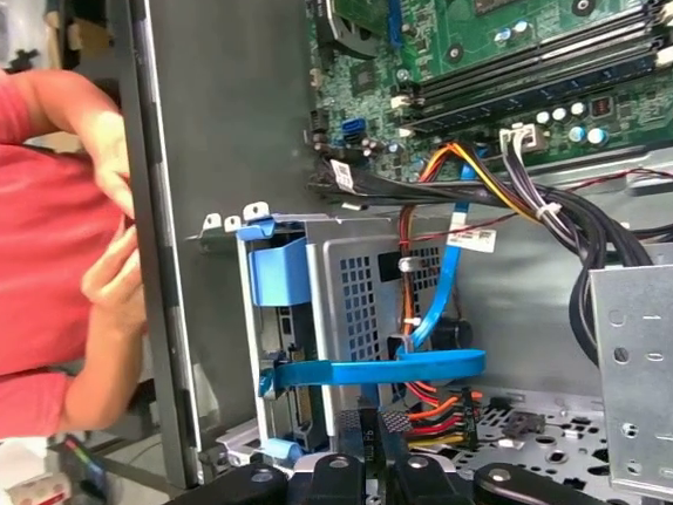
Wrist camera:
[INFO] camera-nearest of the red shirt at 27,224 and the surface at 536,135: the surface at 536,135
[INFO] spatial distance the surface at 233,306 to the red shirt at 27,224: 52.6 cm
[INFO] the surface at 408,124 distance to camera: 28.7 cm
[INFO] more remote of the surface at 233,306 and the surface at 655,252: the surface at 233,306
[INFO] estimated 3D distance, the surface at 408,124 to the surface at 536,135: 7.5 cm
